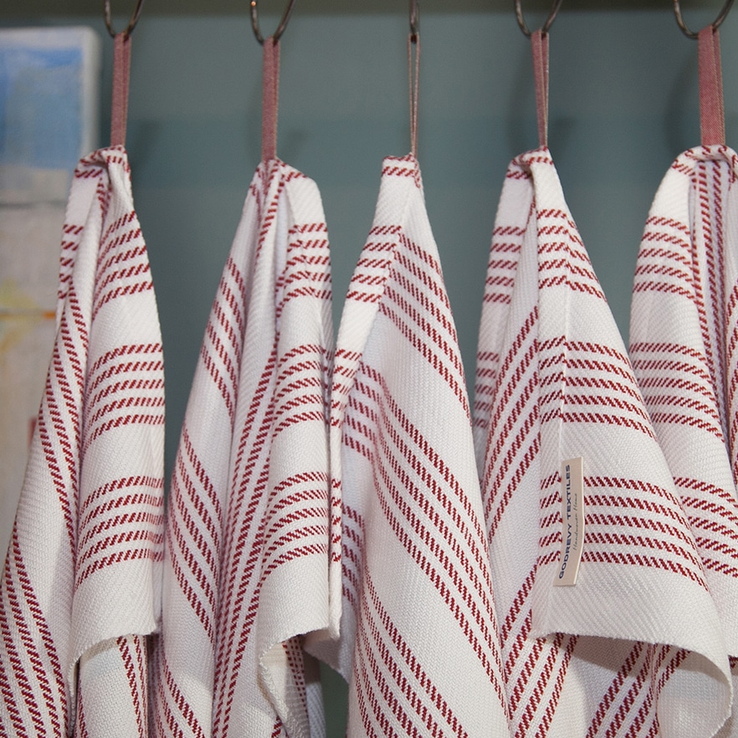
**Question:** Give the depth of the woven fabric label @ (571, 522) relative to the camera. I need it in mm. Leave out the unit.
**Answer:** 482

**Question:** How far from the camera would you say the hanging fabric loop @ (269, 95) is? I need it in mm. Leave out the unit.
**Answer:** 553

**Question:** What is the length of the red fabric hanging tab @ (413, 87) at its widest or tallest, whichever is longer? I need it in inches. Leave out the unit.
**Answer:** 2.4

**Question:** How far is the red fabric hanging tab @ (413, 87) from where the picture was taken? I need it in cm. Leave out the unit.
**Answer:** 62.8

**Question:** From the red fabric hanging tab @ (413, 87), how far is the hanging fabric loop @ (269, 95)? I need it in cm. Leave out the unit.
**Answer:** 10.2

